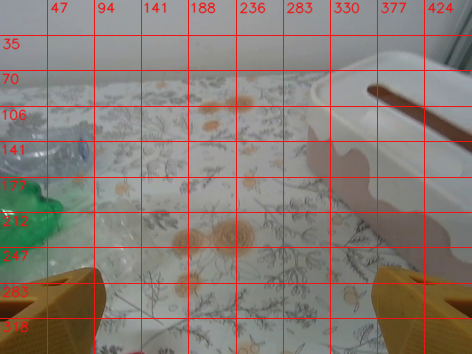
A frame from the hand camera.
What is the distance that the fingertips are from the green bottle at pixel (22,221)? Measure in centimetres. 22.4 cm.
